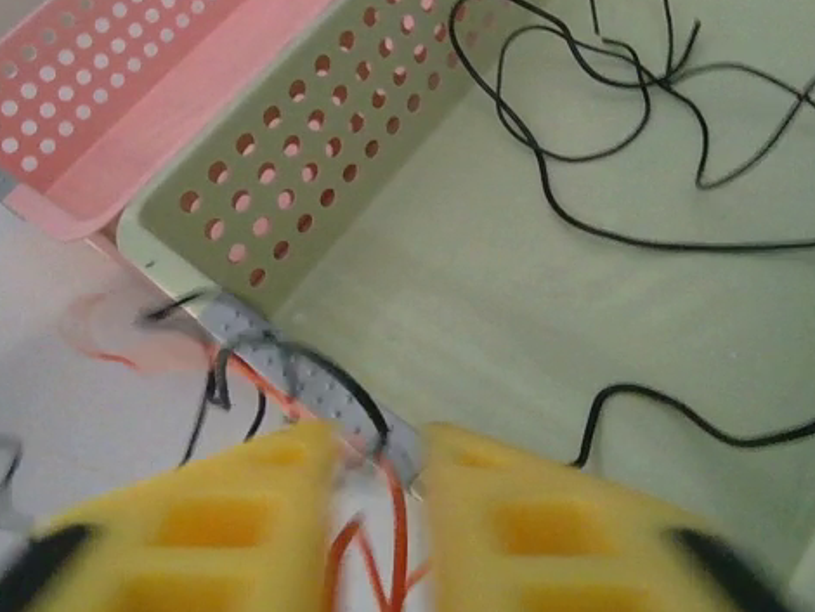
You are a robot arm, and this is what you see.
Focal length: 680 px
[request] Would the pink basket at column 97, row 89 get closer to the centre if the camera's view shifted left?
A. no
B. yes
[reply] B. yes
[request] Is a left pan the correct fix for the pink basket at column 97, row 89 being off-centre?
A. no
B. yes
[reply] B. yes
